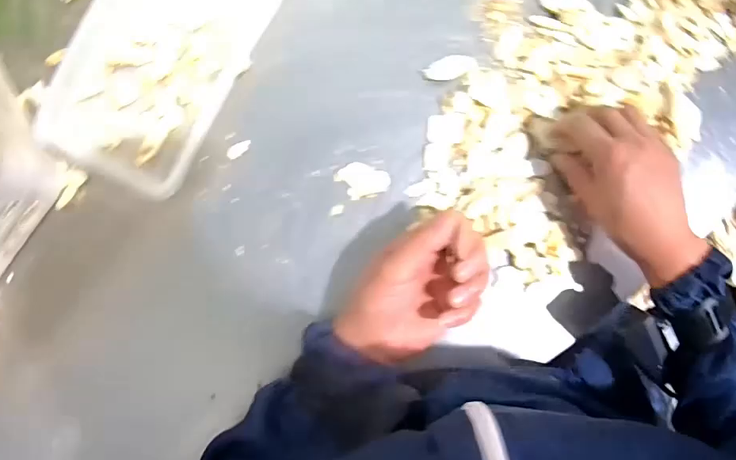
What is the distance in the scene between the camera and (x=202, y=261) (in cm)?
43.2

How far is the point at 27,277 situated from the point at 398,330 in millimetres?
406

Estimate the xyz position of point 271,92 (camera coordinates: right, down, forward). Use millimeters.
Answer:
(-87, -128, 433)

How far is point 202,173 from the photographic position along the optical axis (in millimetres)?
432

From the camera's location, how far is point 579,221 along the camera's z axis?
0.405 m

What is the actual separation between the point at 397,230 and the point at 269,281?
4.80 inches

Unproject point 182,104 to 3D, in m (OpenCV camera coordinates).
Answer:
(-0.171, -0.122, 0.426)

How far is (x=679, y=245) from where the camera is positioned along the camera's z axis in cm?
30.3

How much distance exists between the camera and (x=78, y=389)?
42.9 cm

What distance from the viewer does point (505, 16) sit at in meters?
0.421

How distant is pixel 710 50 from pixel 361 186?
403mm

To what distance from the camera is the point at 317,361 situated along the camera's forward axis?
36.7cm

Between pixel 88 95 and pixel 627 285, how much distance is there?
1.858 feet

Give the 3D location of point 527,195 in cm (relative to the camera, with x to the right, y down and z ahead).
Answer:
(13.4, -3.1, 39.8)

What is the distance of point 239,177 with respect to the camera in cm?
43.1

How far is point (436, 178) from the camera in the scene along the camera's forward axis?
0.414 metres
